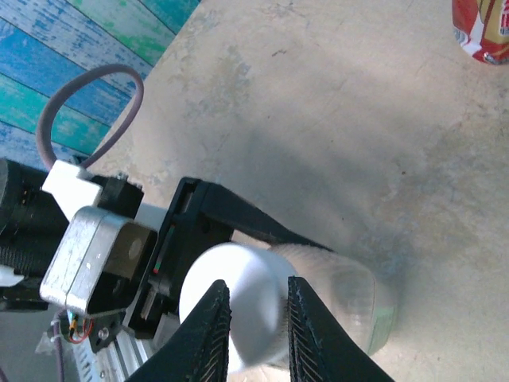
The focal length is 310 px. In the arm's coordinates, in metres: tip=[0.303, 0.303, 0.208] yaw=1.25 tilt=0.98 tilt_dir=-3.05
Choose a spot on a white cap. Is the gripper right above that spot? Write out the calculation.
White cap: pixel (255, 274)
Where the gripper would land: (259, 295)
Gap right in the picture ≈ -0.001 m
Gap up in the picture ≈ 0.006 m
Picture right, in the arm's axes = (cos(yaw), sin(yaw)) = (cos(1.25), sin(1.25)) = (0.315, 0.949)
Picture up, in the arm's axes = (-sin(yaw), cos(yaw)) = (-0.949, 0.315)
Move = gap right × picture right + gap up × picture up = -0.001 × (0.315, 0.949) + 0.006 × (-0.949, 0.315) = (-0.006, 0.001) m
Goal = tip + move = (0.303, 0.303) + (-0.006, 0.001) = (0.297, 0.304) m
Distance to move = √((-0.006)² + 0.001²) = 0.006 m
Lined up (within 0.02 m)? 0.006 < 0.02, so yes
